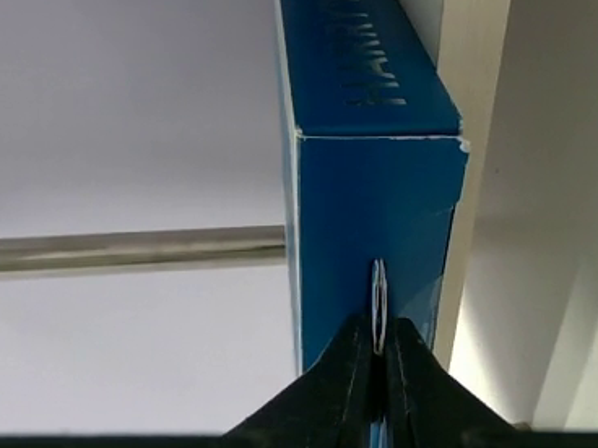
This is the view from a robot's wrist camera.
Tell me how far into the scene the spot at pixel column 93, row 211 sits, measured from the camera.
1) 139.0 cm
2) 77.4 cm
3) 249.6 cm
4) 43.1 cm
4
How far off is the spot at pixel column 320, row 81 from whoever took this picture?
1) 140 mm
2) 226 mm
1
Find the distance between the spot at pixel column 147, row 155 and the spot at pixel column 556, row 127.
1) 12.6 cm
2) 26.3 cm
2
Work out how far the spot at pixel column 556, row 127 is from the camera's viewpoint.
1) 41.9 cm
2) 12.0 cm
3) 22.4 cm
3
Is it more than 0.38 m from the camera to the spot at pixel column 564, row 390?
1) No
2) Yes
1
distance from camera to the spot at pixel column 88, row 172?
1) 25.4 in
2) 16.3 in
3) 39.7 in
2
